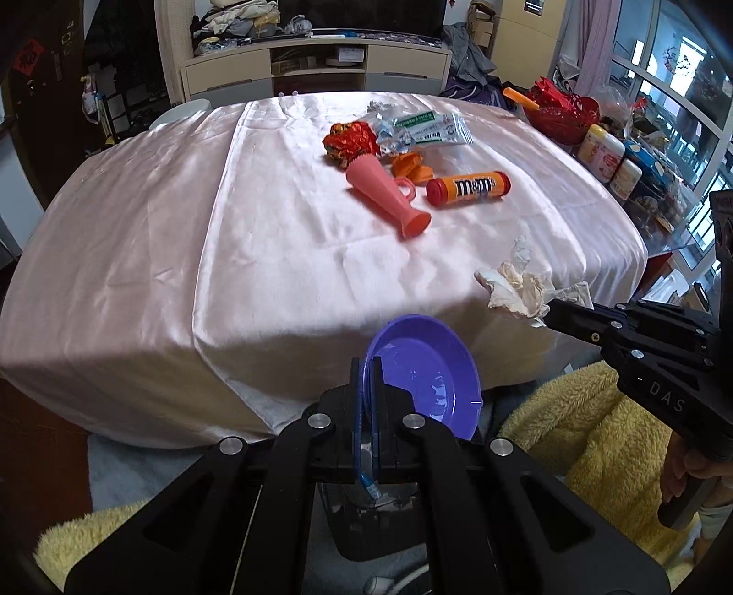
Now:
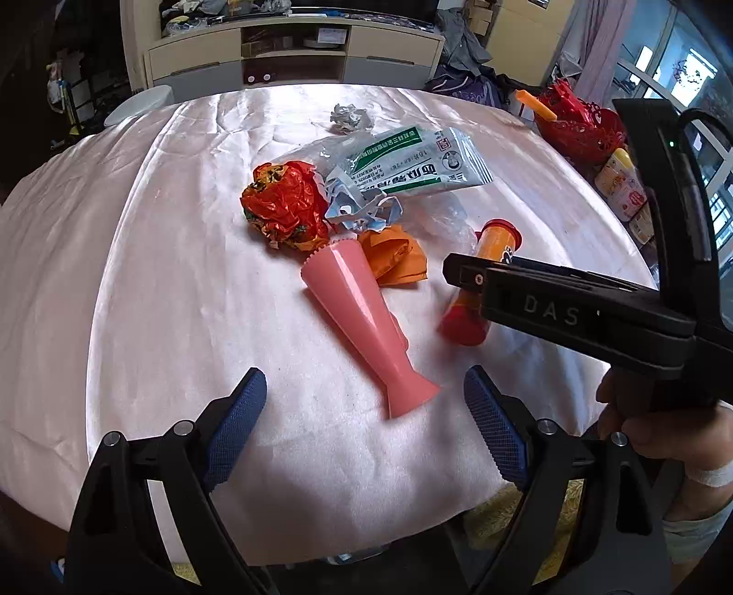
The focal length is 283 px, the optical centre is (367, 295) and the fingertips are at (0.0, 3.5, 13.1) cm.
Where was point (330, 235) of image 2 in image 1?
[378, 155]
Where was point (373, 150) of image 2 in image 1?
[406, 123]
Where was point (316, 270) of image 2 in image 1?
[358, 167]
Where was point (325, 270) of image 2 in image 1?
[363, 166]
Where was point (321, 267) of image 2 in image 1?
[361, 165]
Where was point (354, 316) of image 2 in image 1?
[381, 189]
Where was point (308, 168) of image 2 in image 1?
[365, 124]
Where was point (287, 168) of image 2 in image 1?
[352, 123]
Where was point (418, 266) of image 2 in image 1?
[426, 173]
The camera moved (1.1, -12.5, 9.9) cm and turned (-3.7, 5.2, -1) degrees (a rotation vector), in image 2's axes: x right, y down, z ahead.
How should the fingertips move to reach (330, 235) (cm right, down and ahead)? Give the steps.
Match in image 1: (378, 155)
Lens distortion: too large to triangulate
Depth by eye ~ 15.7 cm
Right of the camera = (x - centre x) * depth / focal length = (330 - 367) * 15.7 / 283 = -2.1 cm
Down from the camera = (y - centre y) * depth / focal length = (235 - 295) * 15.7 / 283 = -3.3 cm
From the fingertips = (right, down, depth) - fingertips = (-2.1, -3.3, 15.7) - (0.0, 3.5, 13.1) = (-2.1, -6.8, 2.6) cm
Is that point where the fingertips would close? no
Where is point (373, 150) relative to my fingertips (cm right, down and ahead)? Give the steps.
Match in image 1: (406, 123)
Lens distortion: too large to triangulate
Depth by eye ~ 17.9 cm
Right of the camera ~ 0.4 cm
Down from the camera ~ -10.1 cm
From the fingertips = (right, down, depth) - fingertips = (0.4, -10.1, 17.9) - (0.0, 3.5, 13.1) = (0.4, -13.6, 4.8) cm
Is that point where the fingertips would close? no
